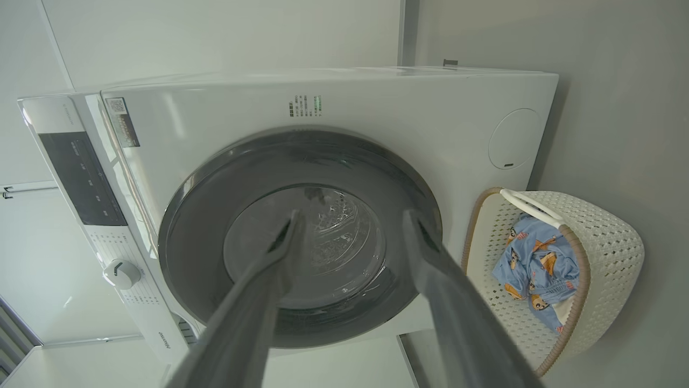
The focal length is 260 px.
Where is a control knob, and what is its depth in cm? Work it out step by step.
Position in the image: (122, 273)
Opposite edges: (108, 264), (135, 283)
Apparent span = sqrt((135 - 108)**2 + (283 - 264)**2) = 33 px
Real span ~ 5.3 cm
Depth = focal length * real span / apparent span = 260 * 5.3 / 33 = 41.8 cm
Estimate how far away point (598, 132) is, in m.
0.391
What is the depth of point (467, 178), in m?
0.468
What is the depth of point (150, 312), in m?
0.505
